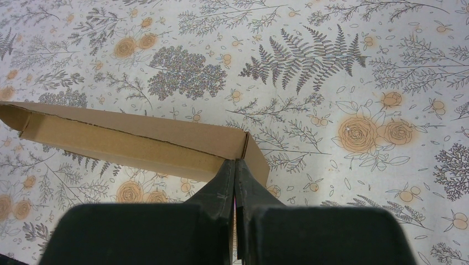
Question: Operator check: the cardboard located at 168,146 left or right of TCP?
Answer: Left.

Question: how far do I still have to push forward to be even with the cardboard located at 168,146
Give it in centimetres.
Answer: 2.1cm.

